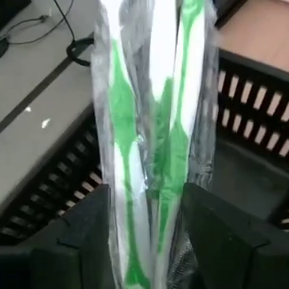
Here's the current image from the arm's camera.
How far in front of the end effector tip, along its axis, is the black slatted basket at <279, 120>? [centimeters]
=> 2.2 centimeters.
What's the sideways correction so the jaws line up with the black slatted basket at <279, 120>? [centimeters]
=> Right by 6.4 centimeters.
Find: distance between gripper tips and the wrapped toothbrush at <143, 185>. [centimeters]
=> 0.4 centimeters.
